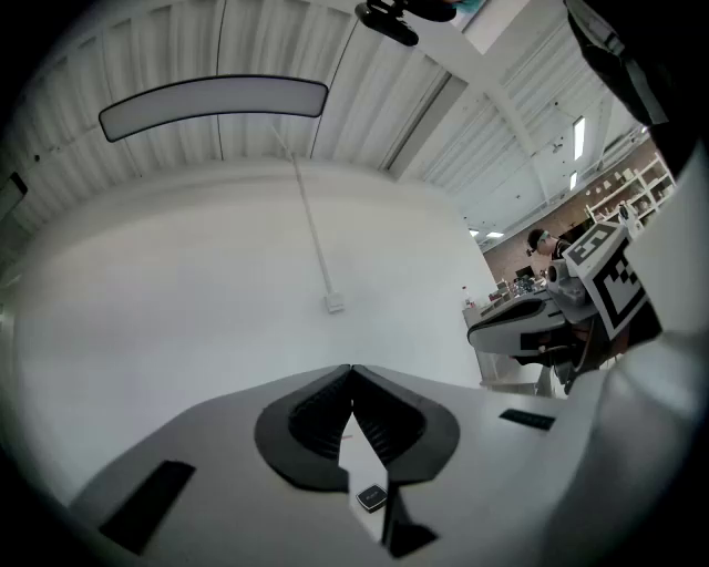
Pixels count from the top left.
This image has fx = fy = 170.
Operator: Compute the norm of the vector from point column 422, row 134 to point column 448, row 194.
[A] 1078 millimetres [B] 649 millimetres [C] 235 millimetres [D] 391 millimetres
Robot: [A] 1078 millimetres
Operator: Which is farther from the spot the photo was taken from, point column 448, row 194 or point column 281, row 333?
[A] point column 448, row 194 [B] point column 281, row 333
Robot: [A] point column 448, row 194
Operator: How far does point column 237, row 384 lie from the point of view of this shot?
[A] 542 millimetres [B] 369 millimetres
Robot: [A] 542 millimetres
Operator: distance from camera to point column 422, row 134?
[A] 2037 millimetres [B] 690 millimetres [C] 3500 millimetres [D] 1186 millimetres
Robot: [D] 1186 millimetres
